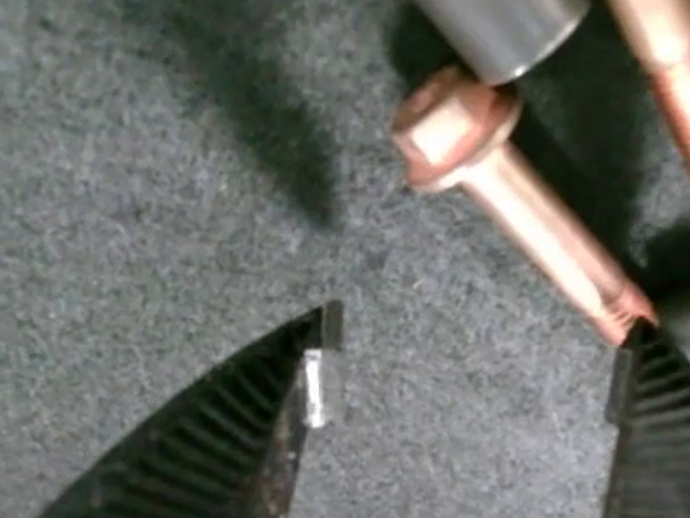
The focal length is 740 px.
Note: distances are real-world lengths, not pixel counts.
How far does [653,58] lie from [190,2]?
6.9 cm

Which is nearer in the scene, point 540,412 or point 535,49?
point 535,49

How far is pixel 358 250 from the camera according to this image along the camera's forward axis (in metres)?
0.13

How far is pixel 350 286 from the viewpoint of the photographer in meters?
0.14

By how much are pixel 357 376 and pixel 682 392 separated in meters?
0.07

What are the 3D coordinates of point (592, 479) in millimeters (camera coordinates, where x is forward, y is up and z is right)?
(152, -46, 52)

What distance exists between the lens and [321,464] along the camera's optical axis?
6.59 inches

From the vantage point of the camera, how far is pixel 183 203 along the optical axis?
0.446 ft

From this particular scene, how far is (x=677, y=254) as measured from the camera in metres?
0.12

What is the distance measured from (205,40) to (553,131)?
5.7 centimetres

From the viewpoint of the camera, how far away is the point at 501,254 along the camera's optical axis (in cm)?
12.8

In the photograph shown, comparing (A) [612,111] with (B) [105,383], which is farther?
(B) [105,383]

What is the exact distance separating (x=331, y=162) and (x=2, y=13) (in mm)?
58

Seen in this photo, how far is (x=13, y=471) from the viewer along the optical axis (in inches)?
7.53

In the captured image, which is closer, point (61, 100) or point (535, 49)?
point (535, 49)

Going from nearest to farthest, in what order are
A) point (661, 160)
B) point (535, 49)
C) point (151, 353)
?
point (535, 49)
point (661, 160)
point (151, 353)

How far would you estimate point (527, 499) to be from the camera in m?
0.16

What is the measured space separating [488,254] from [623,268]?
0.02 metres

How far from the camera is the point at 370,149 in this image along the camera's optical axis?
12.2 centimetres

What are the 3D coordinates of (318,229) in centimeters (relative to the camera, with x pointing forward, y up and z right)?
(13.3, 0.5, -0.5)

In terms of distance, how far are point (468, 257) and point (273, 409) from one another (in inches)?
1.78

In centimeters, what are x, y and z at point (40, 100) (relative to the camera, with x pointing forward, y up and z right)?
(13.0, 2.7, -5.2)

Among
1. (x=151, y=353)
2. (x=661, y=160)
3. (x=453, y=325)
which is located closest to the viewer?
(x=661, y=160)
